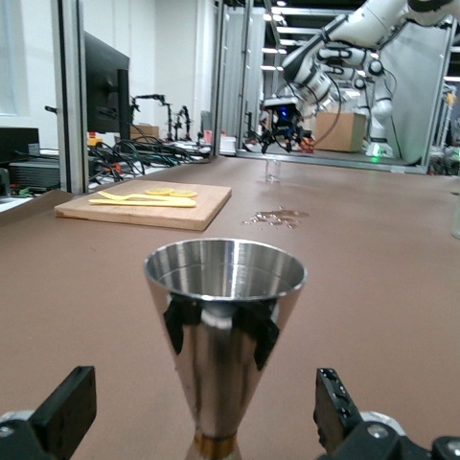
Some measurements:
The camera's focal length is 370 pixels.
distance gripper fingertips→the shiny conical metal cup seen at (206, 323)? 2.5 in
